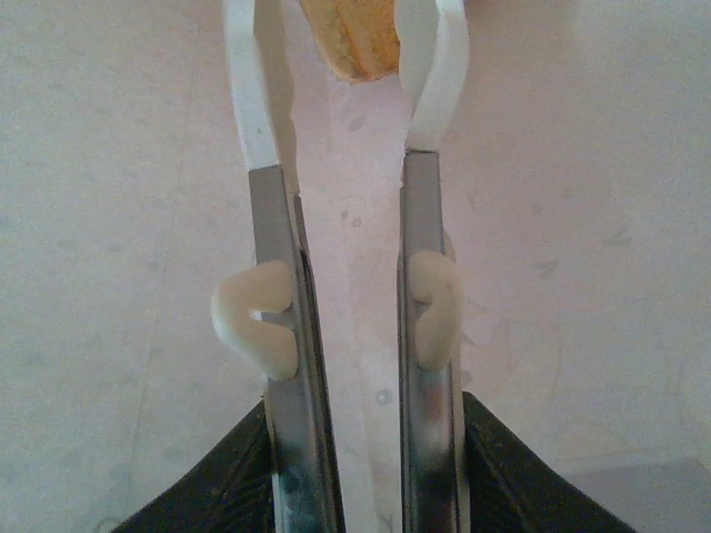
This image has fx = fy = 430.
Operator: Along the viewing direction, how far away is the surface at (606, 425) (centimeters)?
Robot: It's roughly 13.0 centimeters from the lens.
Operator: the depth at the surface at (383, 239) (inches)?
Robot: It's about 7.7 inches away.
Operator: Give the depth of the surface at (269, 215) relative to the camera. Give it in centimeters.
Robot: I'd say 9.2 centimeters.
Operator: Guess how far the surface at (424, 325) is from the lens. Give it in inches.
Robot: Its depth is about 3.1 inches.
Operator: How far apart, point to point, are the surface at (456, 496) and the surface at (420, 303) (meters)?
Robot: About 0.034 meters.
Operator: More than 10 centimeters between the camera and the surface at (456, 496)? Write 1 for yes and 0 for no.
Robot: 0
